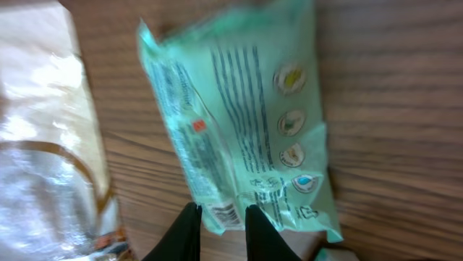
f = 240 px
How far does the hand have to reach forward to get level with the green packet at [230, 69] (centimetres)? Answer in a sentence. The forward offset of the green packet at [230, 69] from the gripper's fingertips along the gripper's pointing direction is 3.4 centimetres.
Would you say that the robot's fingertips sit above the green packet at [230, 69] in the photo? No.
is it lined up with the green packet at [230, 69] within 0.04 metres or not No.
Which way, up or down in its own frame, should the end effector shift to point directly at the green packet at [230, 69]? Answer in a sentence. To aim directly at the green packet at [230, 69], the end effector must shift, in its own frame, up.
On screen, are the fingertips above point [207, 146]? No.
